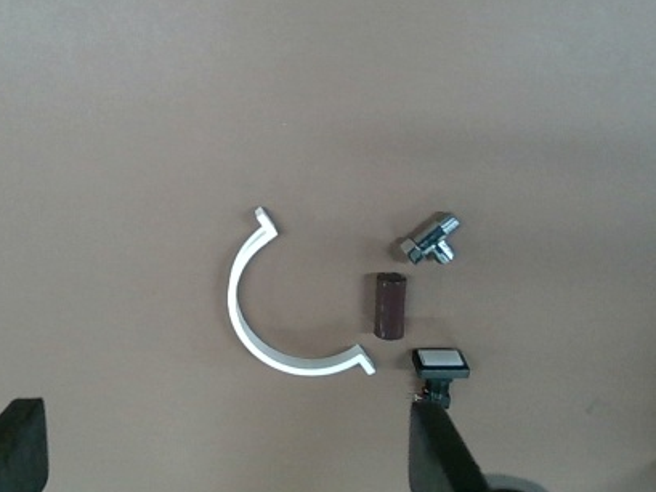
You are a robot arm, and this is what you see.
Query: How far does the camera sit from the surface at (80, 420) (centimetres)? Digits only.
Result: 64.4
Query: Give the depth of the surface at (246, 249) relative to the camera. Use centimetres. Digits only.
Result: 59.6
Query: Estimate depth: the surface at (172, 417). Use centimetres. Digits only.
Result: 65.2
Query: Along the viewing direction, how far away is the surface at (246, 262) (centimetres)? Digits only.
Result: 60.0
